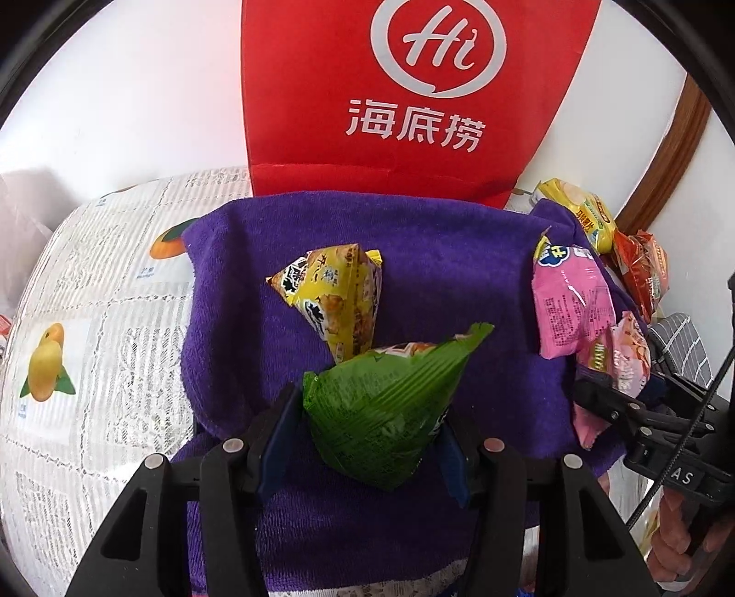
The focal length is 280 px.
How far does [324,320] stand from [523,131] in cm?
20.0

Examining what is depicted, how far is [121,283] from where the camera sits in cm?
15.4

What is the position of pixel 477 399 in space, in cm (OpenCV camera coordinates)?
(6.6, 4.6, 14.8)

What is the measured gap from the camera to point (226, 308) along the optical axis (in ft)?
0.42

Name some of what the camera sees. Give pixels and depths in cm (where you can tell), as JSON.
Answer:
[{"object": "purple towel", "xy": [437, 257], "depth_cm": 19.9}, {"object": "yellow triangular pack", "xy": [334, 294], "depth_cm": 11.0}, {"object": "fruit-print tablecloth", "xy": [93, 284]}, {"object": "red paper bag", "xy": [413, 92], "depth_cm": 12.8}, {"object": "green triangular snack pack", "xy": [387, 404], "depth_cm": 8.0}]

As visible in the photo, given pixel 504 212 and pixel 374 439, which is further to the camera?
pixel 504 212

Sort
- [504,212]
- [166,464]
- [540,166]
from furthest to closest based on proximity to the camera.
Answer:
[540,166]
[504,212]
[166,464]

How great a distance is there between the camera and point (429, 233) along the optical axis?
0.656ft

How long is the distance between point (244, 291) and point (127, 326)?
0.09 m

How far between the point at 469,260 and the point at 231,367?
17.9 cm

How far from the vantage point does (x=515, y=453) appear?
0.07m

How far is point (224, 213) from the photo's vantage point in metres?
0.15

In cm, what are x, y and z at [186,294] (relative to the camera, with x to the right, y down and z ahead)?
(-11.6, -1.6, 16.0)

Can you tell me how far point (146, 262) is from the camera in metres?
0.17

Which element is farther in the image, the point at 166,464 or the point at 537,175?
the point at 537,175

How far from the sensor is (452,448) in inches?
3.07

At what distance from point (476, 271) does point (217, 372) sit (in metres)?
0.18

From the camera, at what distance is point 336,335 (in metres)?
0.12
